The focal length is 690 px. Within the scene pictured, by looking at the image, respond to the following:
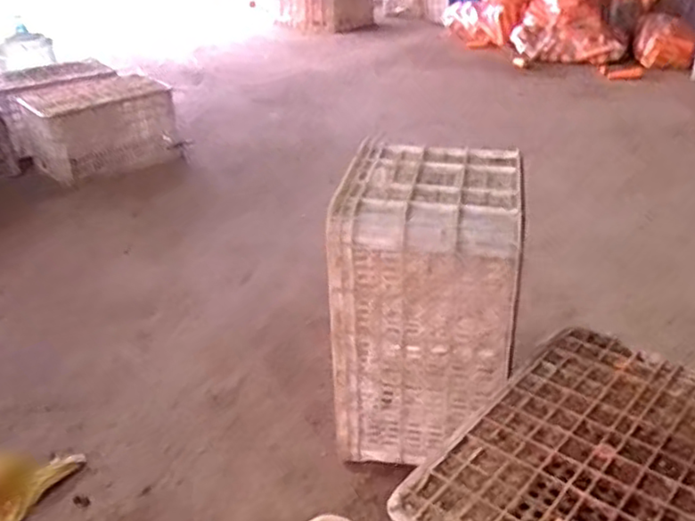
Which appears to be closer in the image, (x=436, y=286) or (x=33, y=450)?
(x=436, y=286)

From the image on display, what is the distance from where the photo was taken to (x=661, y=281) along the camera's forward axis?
5.437ft

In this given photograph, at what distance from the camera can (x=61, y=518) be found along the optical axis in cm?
112.2

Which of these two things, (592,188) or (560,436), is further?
(592,188)

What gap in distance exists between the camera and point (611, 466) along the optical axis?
84.2cm

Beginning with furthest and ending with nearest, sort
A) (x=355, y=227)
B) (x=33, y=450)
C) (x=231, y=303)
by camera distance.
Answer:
(x=231, y=303)
(x=33, y=450)
(x=355, y=227)

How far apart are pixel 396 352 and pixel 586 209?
1144 mm

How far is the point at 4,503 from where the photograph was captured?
3.620 feet

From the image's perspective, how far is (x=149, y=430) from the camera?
1.30 metres

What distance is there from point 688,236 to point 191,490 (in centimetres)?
145.6

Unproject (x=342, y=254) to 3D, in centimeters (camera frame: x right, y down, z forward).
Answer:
(-0.7, -0.9, 102.1)

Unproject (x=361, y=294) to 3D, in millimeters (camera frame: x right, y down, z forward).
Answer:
(21, 52, 1048)

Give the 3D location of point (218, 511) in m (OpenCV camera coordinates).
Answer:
(-0.212, 0.413, 1.128)

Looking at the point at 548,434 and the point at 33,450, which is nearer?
the point at 548,434

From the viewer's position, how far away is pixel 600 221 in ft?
6.42

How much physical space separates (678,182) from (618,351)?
1.28 meters

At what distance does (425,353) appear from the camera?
109.1 centimetres

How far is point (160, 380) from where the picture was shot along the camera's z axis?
142.9 cm

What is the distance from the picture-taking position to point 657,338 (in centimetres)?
146.9

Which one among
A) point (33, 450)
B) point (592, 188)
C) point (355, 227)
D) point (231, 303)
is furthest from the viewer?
point (592, 188)

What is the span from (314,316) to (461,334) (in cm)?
59.6

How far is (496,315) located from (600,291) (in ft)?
2.50

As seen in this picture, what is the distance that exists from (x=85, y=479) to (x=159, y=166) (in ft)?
4.62
